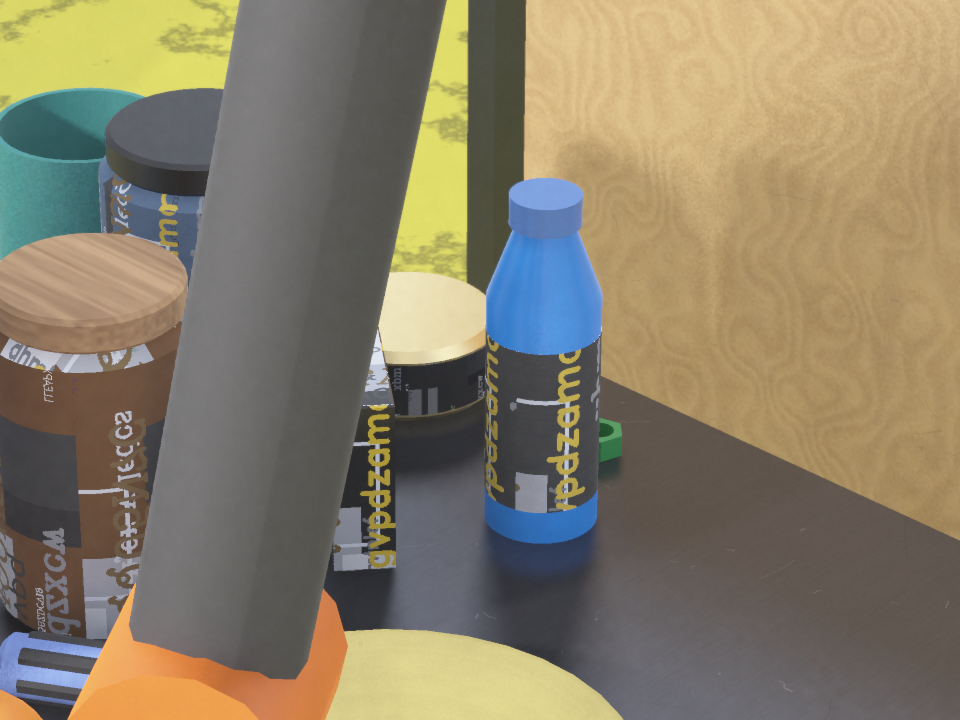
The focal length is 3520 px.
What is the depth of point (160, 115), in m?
1.514
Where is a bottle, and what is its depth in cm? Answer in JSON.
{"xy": [542, 371], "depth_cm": 143.7}
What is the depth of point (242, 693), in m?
1.029
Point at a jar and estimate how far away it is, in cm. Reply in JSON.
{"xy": [81, 421], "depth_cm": 135.2}
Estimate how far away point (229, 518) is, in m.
1.009
